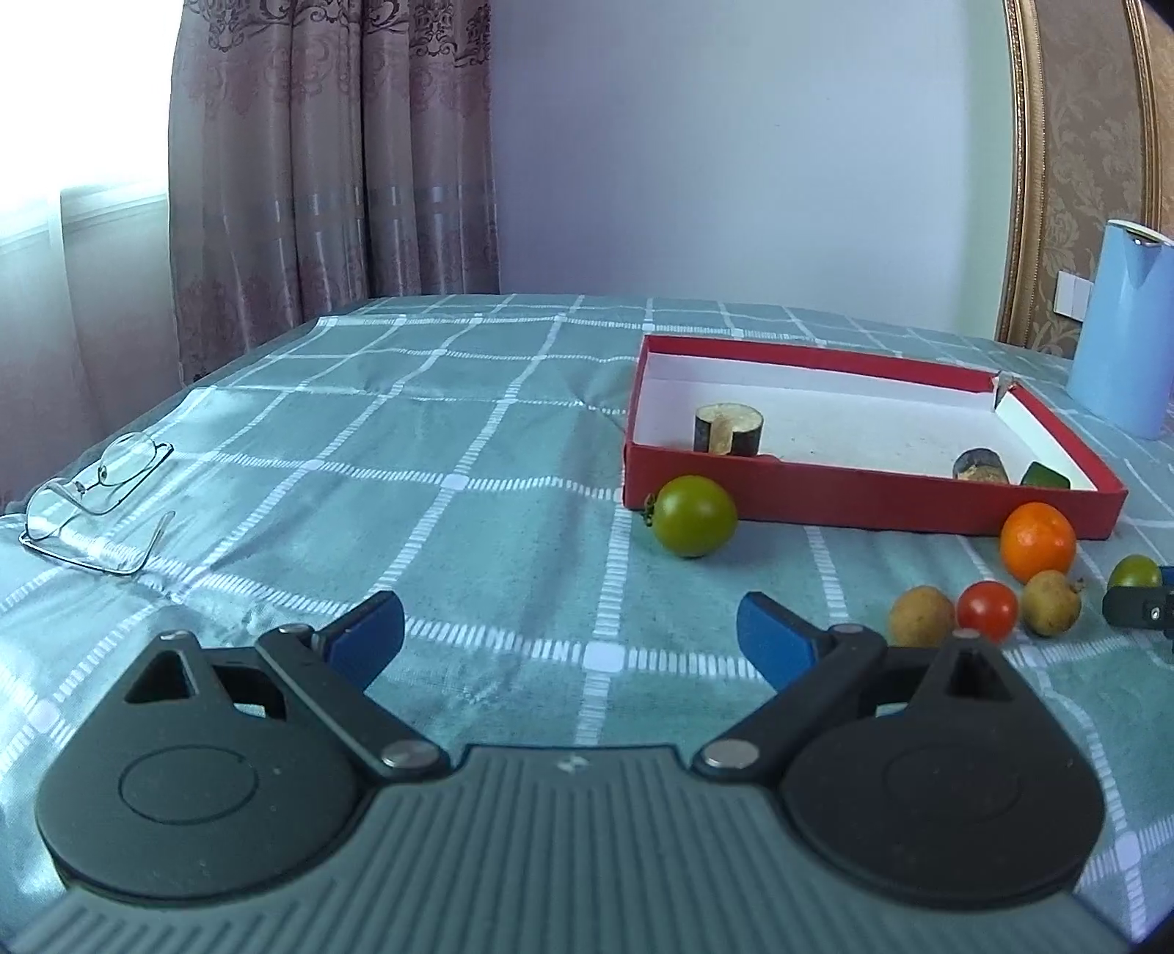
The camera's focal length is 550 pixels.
**Question:** Suppose a caption reads 'the green tomato at pixel x=690, y=514 appears on the right side of the red cherry tomato at pixel x=988, y=607'. Is the caption in error?
**Answer:** Yes.

**Question:** Would pushing the red cherry tomato at pixel x=988, y=607 toward the green tomato at pixel x=690, y=514 send it rightward in this image?
**Answer:** No.

